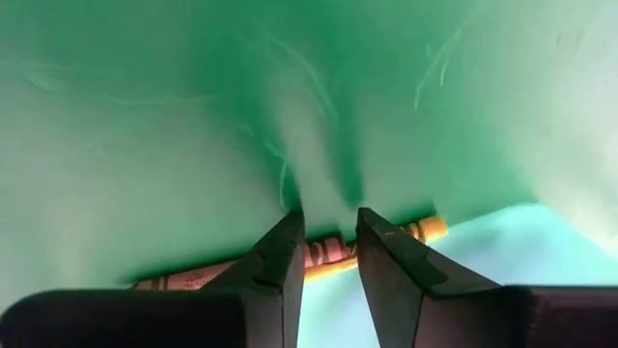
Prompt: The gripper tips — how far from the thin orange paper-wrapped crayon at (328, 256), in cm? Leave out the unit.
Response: 1.4

